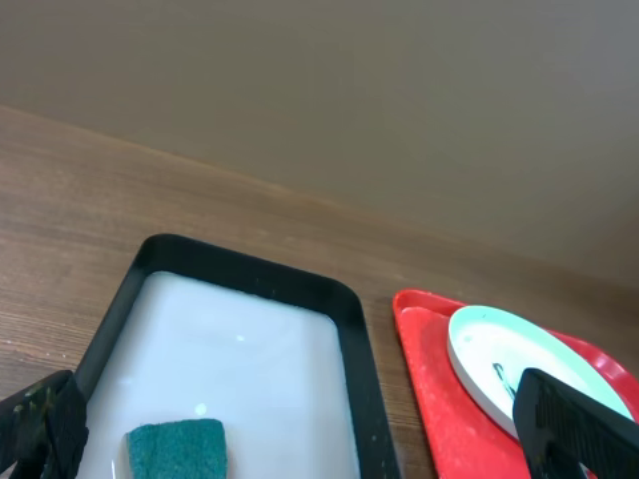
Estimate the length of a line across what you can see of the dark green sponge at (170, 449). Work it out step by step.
Physical span ≈ 4.7 cm
Edges: (128, 449), (225, 449)
Span in pixels = 225 - 128 = 97 px
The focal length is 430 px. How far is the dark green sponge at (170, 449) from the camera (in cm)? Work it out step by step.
Distance = focal length * physical span / span in pixels = 430 * 4.7 / 97 = 20.8 cm
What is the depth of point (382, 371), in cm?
36.4
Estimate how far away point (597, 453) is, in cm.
7.0
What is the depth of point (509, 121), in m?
0.60
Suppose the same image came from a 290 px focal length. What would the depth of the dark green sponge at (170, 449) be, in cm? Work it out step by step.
Distance = focal length * physical span / span in pixels = 290 * 4.7 / 97 = 14.1 cm
